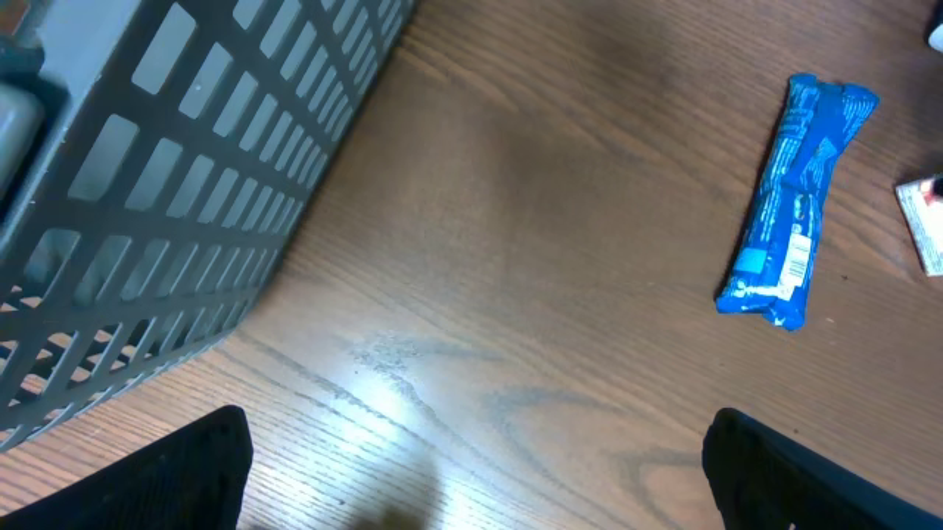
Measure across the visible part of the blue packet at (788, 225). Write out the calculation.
True size ≈ 18.8 cm
Edge pixels: (760, 313), (836, 84)
Size in the image = √((836 − 760)² + (313 − 84)²) = 241 px
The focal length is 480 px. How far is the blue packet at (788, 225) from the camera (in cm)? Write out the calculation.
Distance from the camera = focal length × true size ÷ size in the image = 480 × 18.8 ÷ 241 = 37.4 cm
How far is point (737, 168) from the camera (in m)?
0.378
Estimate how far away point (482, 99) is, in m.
0.373
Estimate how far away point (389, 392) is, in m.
0.360
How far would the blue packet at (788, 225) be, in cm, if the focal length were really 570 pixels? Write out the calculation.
Distance from the camera = focal length × true size ÷ size in the image = 570 × 18.8 ÷ 241 = 44.5 cm
